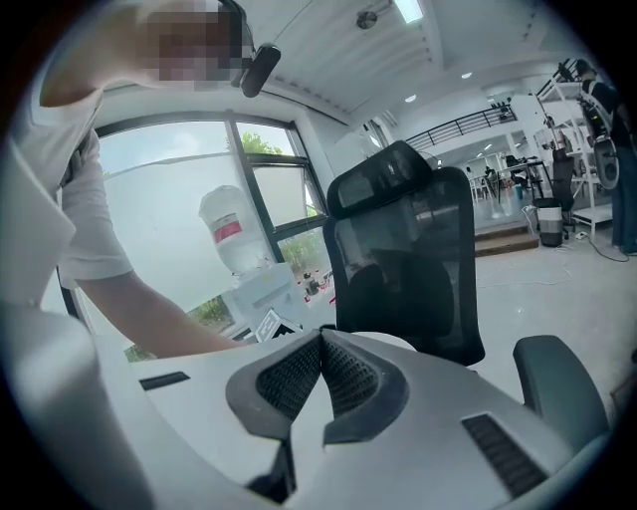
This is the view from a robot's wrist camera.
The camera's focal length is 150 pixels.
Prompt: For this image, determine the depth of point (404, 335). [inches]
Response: ~15.5 in

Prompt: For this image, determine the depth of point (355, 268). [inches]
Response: ~20.2 in

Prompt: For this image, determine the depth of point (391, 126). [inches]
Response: ~197.9 in

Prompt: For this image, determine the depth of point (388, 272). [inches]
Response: ~17.0 in

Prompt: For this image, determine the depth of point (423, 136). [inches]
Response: ~177.5 in

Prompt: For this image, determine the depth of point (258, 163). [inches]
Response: ~53.1 in

